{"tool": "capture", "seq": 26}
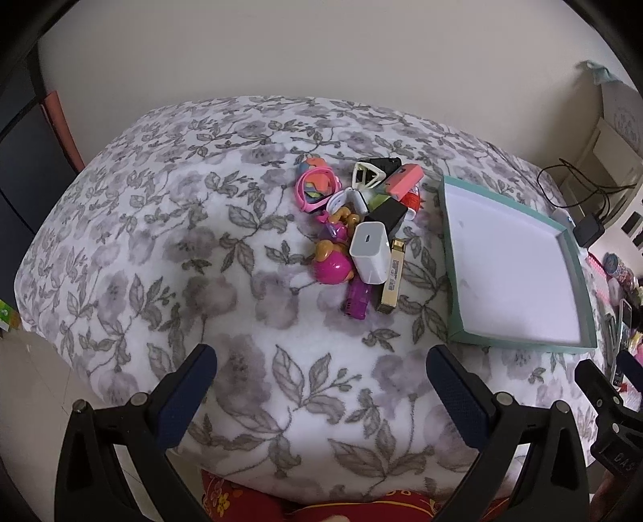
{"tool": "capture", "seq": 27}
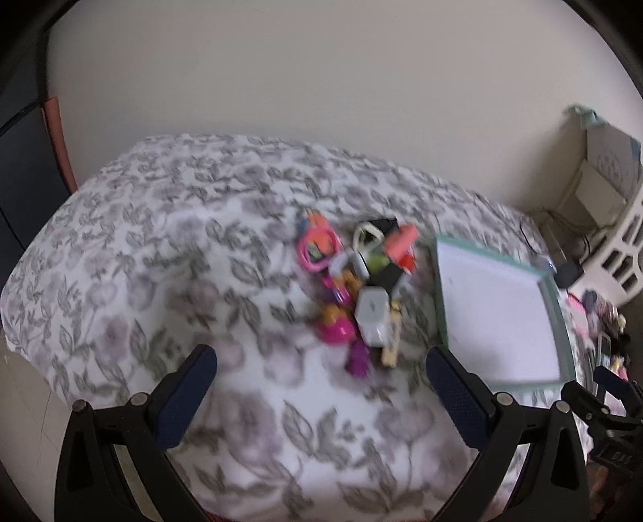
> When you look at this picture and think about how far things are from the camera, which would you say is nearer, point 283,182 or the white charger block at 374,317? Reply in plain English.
Of point 283,182 and the white charger block at 374,317, the shallower in depth is the white charger block at 374,317.
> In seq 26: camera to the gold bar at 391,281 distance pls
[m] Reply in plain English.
Measured from the camera, the gold bar at 391,281 is 0.231 metres away.
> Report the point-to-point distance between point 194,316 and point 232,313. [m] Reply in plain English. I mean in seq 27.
distance from point 194,316 to point 232,313 is roughly 0.047 metres
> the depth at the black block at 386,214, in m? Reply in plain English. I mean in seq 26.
The distance from the camera to the black block at 386,214 is 0.248 metres.
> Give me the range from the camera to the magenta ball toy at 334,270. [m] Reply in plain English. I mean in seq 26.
The magenta ball toy at 334,270 appears at a camera distance of 0.224 metres.
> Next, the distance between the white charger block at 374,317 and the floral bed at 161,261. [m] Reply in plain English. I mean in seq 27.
The vector from the white charger block at 374,317 to the floral bed at 161,261 has a length of 0.290 metres.
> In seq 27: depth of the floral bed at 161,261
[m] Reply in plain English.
The floral bed at 161,261 has a depth from the camera of 0.296 metres.
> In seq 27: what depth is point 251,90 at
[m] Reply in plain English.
Looking through the camera, point 251,90 is about 0.487 metres away.
